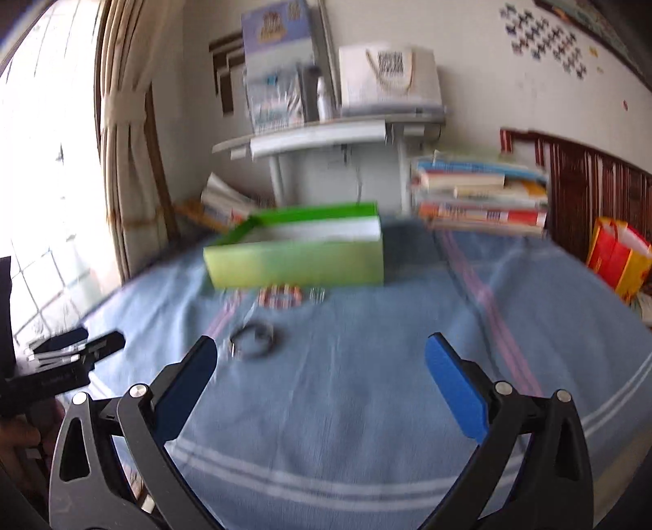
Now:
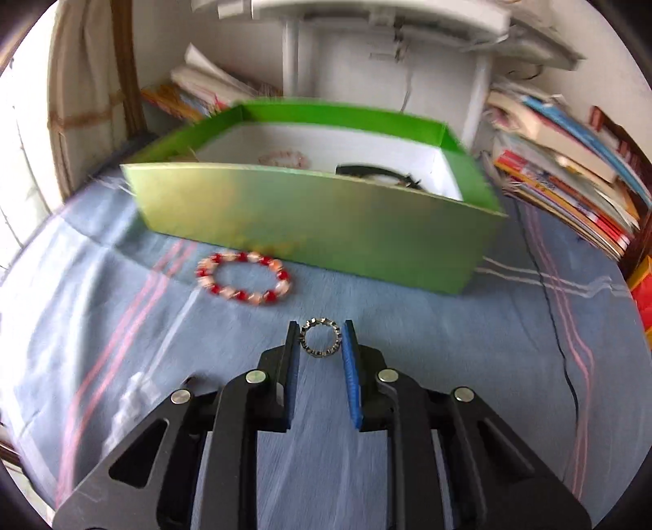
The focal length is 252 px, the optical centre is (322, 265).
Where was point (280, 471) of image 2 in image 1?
[302, 355]
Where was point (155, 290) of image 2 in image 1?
[229, 310]
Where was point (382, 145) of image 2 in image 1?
[341, 225]
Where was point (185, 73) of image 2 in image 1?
[209, 194]
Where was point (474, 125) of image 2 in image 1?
[406, 191]
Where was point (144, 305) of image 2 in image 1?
[224, 316]
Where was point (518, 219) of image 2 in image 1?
[434, 241]
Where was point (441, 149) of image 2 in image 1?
[376, 218]
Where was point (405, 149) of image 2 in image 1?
[355, 224]
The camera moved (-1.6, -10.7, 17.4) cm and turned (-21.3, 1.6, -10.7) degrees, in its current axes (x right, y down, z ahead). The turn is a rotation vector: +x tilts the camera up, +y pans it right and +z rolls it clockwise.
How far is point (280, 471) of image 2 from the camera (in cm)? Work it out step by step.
Same point in image 1: (302, 355)
Lens distortion: too large to triangulate
Estimated depth ≈ 8.9 cm
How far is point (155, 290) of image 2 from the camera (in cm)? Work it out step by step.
Same point in image 1: (229, 310)
Lens distortion: too large to triangulate
Estimated depth ≈ 15.7 cm
